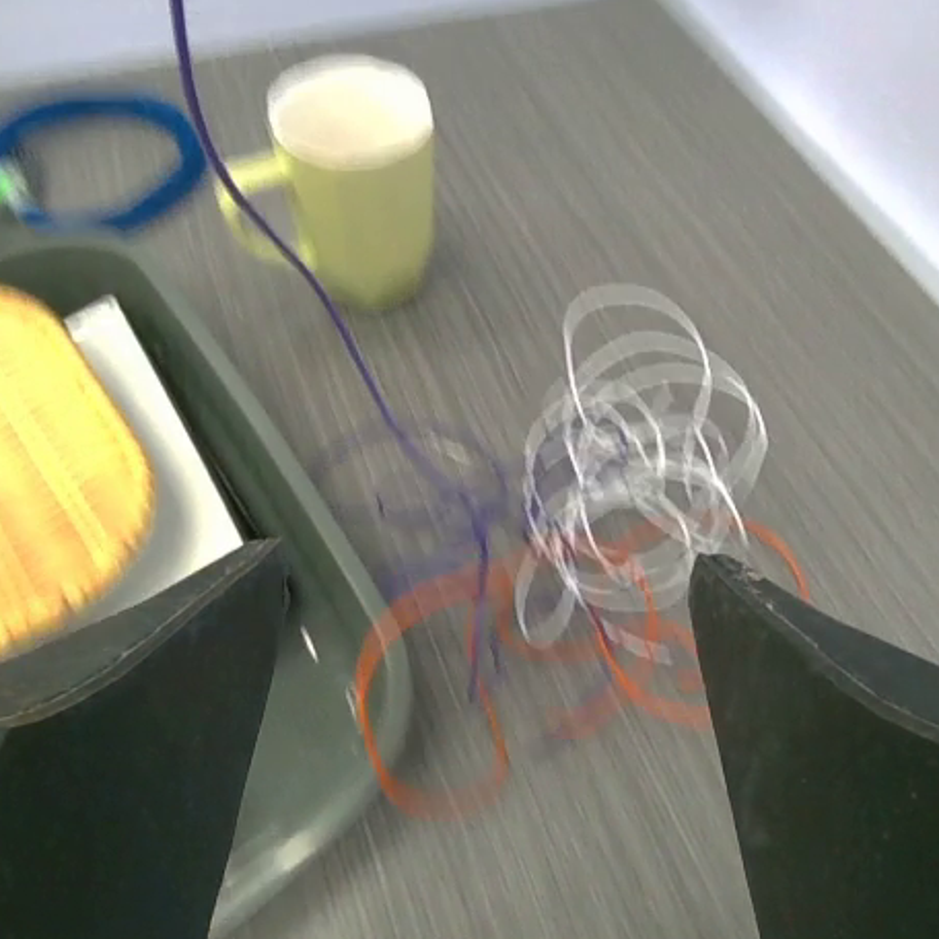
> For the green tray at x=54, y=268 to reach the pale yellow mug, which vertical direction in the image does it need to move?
up
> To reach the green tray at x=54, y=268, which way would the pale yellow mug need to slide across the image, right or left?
left
